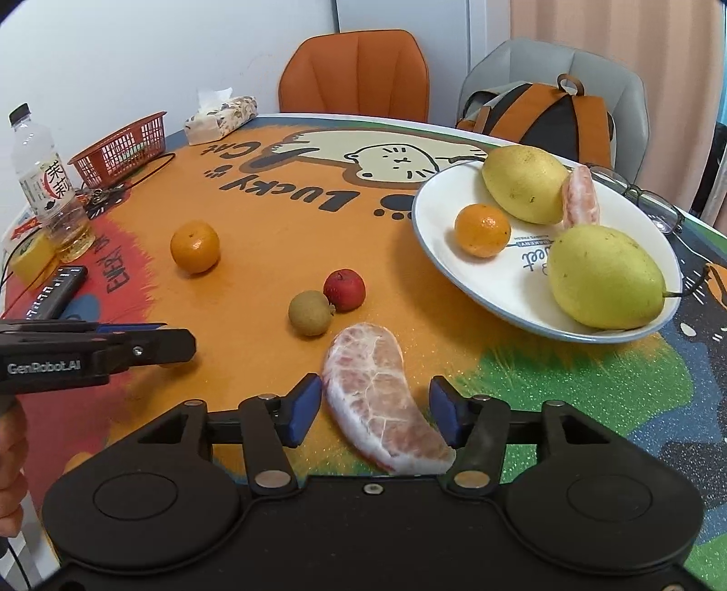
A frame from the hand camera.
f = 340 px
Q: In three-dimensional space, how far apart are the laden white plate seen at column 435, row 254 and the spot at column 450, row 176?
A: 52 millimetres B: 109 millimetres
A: B
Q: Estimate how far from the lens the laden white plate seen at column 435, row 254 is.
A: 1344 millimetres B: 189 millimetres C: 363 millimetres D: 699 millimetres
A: B
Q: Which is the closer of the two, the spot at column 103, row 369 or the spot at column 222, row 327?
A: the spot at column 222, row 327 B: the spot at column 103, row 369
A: B
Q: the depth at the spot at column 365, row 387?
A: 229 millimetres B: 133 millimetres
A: B
